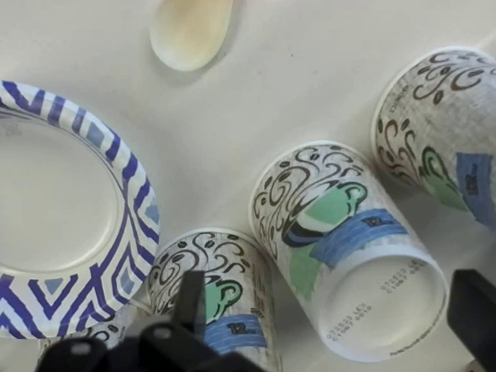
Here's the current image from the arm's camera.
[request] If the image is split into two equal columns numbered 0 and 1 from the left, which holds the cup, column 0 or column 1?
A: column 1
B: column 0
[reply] A
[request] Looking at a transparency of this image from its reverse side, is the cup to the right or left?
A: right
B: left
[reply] B
